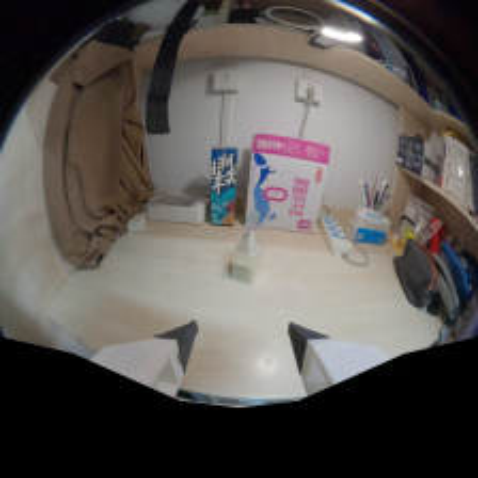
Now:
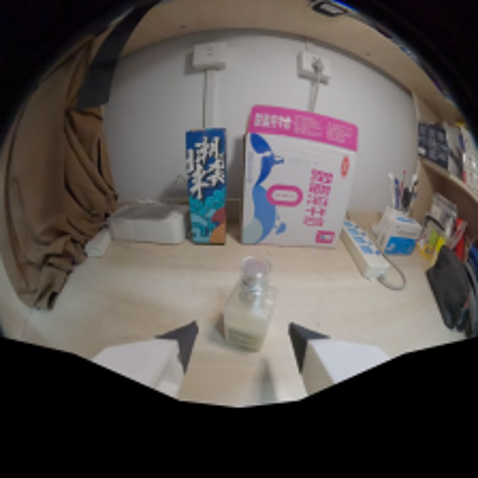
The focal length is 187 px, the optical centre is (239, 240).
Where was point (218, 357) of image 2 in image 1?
[228, 285]
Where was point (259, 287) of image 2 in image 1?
[252, 238]
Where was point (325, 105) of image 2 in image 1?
[314, 124]
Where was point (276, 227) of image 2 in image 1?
[269, 215]
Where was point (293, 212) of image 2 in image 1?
[281, 205]
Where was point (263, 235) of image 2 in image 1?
[260, 221]
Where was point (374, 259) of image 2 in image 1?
[340, 241]
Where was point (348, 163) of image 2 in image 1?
[322, 173]
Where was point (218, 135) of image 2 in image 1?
[233, 152]
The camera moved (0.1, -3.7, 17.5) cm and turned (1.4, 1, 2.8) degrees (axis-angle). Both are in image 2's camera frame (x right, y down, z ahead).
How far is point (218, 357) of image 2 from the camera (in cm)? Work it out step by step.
In image 1: (228, 285)
Lens distortion: too large to triangulate
Depth by eye ≈ 18.7 cm
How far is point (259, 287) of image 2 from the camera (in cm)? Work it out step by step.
In image 1: (252, 238)
Lens distortion: small
With the camera's turn undone = (252, 238) rotated by (-1.4, -1, -2.8) degrees = (249, 242)
Shift in y = 242 − 287 = -45 px
Pixels from centre = 242 − 240 = 2 px
Depth = (focal length × move down − pixels from centre × move ahead) ÷ shift = (187 × (-3.7) − 2 × 17.5) ÷ (-45) = (-691.9 − 35) ÷ (-45) = -726.9 ÷ (-45) = 16.2 cm
